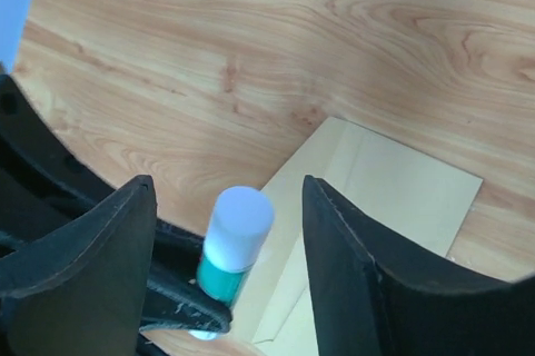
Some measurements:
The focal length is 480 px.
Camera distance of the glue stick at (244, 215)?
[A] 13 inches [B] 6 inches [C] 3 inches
B
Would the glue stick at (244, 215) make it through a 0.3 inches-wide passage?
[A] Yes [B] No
B
